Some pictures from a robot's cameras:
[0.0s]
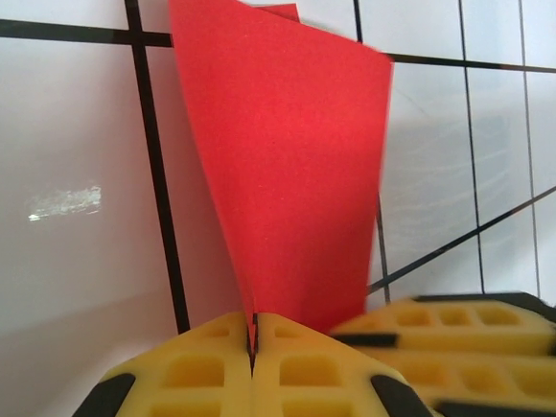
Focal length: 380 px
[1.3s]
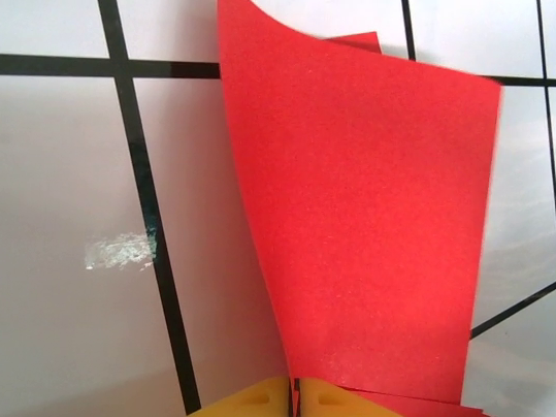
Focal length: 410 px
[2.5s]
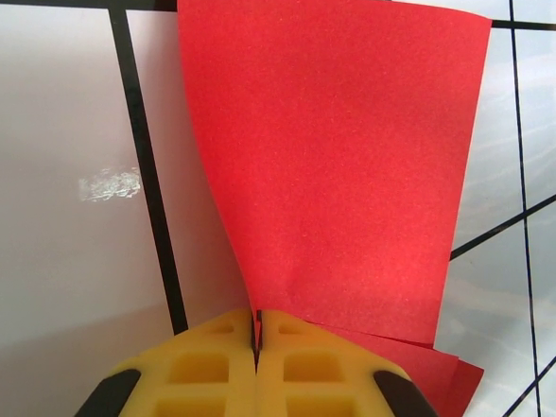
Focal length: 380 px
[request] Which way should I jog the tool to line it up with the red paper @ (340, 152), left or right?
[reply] right
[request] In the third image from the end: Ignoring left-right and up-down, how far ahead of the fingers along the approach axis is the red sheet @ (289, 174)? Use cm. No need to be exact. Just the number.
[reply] 5
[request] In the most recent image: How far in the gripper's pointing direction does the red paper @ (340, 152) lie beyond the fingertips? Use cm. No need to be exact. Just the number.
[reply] 4
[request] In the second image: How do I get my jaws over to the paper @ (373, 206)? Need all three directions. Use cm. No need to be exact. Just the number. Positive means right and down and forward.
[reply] (2, -3, 5)
